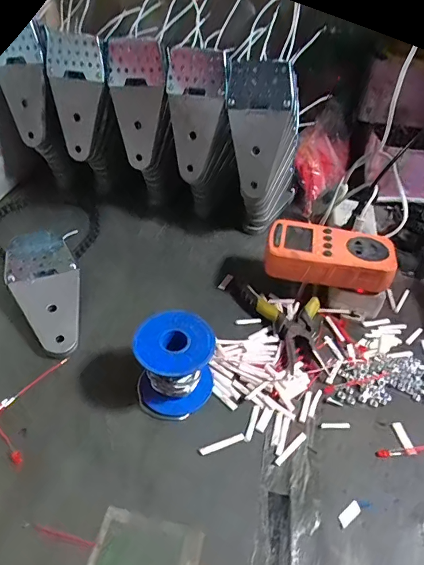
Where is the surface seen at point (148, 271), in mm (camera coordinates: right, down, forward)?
(-73, -13, 492)

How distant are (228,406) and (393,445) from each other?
0.445 feet

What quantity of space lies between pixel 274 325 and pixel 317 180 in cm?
26.1

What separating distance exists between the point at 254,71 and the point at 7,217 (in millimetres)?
345

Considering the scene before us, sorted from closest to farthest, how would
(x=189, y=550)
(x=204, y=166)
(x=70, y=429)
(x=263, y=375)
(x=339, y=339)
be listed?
(x=189, y=550)
(x=70, y=429)
(x=263, y=375)
(x=339, y=339)
(x=204, y=166)

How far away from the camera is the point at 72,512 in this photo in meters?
0.292

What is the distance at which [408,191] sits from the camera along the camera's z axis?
639 millimetres

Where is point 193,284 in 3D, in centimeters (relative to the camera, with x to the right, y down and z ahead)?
(-2.1, 0.2, 47.7)

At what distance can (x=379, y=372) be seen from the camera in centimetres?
39.4

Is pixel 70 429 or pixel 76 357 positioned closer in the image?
pixel 70 429

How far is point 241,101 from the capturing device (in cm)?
44.1

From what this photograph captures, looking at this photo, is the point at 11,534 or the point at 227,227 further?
the point at 227,227

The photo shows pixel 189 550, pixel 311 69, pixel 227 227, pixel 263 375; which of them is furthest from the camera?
pixel 311 69

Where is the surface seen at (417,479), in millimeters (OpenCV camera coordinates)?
(156, 150, 324)

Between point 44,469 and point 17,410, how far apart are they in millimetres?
59

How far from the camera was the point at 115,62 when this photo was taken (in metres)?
0.476

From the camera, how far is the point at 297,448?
33.5 cm

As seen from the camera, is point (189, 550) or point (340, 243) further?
point (340, 243)

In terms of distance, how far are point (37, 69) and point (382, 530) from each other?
0.559 meters

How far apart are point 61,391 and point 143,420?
2.99 inches

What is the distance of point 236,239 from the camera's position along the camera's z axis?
53.4 centimetres

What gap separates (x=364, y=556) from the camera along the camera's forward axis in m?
0.284

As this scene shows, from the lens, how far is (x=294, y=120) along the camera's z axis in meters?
0.470
